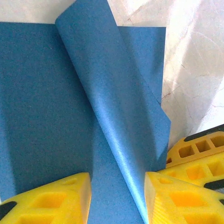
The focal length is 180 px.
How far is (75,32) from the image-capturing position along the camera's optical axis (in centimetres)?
6.5

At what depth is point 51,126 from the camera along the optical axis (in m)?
0.075

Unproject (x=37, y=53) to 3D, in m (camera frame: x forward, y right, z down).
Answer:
(0.065, -0.026, -0.021)

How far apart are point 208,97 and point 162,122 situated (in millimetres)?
82

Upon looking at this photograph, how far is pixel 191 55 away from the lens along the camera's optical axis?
13.4 cm

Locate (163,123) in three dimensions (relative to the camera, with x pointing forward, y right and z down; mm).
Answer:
(117, 33, 7)

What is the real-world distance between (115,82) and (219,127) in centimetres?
9.8

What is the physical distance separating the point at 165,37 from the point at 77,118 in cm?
7.1

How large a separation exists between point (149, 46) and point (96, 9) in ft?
0.139

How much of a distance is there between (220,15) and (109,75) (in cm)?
13.5

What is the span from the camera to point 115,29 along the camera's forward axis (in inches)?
3.01

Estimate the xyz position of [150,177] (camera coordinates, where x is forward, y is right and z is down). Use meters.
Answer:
(0.081, 0.017, 0.029)

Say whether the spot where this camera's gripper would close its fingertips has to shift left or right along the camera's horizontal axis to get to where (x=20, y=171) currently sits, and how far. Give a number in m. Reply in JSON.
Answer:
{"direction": "left", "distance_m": 0.037}

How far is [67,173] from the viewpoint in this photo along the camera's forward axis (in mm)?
84

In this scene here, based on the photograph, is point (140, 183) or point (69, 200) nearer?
point (69, 200)

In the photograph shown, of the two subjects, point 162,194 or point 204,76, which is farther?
point 204,76

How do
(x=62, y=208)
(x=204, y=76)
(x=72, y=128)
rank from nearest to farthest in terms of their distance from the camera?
(x=62, y=208) → (x=72, y=128) → (x=204, y=76)

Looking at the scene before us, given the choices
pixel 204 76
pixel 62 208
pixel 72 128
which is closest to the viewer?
pixel 62 208

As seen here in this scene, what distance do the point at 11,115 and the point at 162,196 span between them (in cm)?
6.1

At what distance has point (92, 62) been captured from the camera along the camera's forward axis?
0.070m

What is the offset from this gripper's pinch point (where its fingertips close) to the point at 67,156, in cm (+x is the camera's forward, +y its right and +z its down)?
(-1.0, -2.2, -1.6)

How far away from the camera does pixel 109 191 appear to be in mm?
106

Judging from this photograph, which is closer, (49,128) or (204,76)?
(49,128)

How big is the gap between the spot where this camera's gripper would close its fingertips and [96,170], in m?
0.012

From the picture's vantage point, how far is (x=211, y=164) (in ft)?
0.371

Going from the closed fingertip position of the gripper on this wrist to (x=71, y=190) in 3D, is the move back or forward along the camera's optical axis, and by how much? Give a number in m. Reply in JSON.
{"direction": "back", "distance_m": 0.021}

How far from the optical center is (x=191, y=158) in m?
0.122
